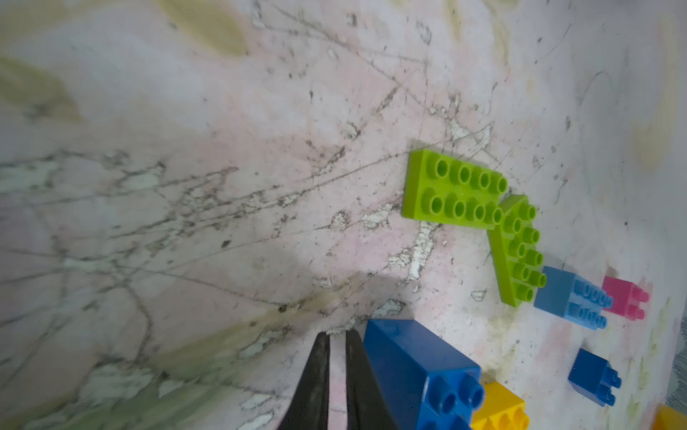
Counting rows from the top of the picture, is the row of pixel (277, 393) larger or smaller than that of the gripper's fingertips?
larger
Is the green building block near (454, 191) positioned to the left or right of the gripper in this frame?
right
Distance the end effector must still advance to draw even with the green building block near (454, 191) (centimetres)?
5.2 cm
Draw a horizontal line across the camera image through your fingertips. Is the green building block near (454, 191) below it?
no
